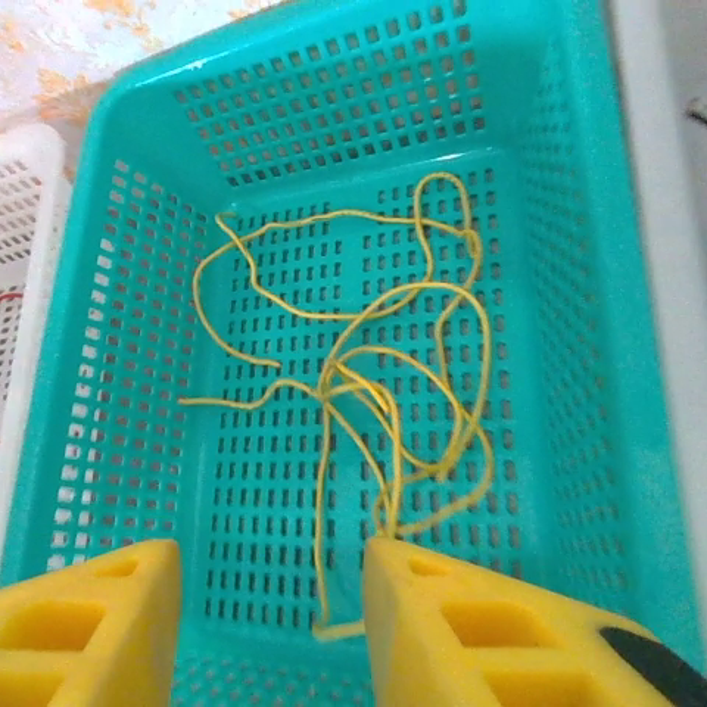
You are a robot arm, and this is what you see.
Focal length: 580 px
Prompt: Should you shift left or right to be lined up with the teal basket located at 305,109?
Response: Right

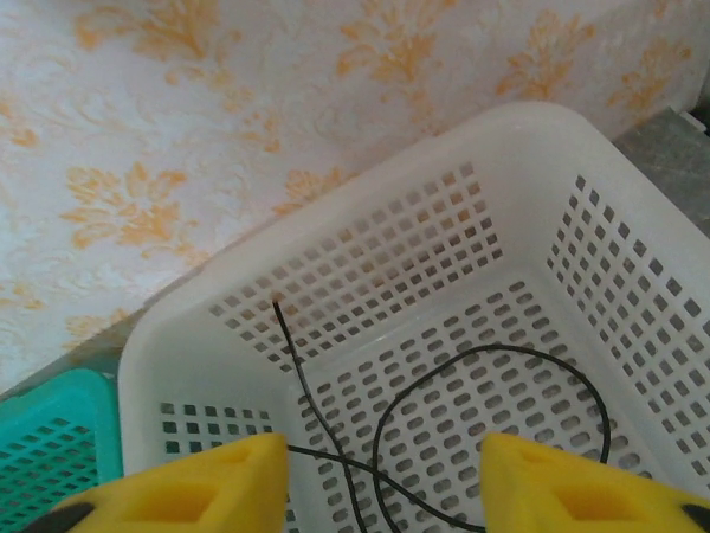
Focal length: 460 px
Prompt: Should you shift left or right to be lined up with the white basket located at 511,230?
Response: Right

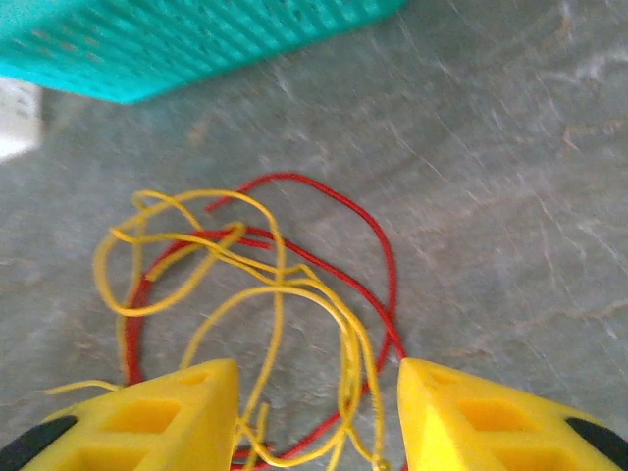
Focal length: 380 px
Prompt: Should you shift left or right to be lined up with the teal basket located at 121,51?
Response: Left

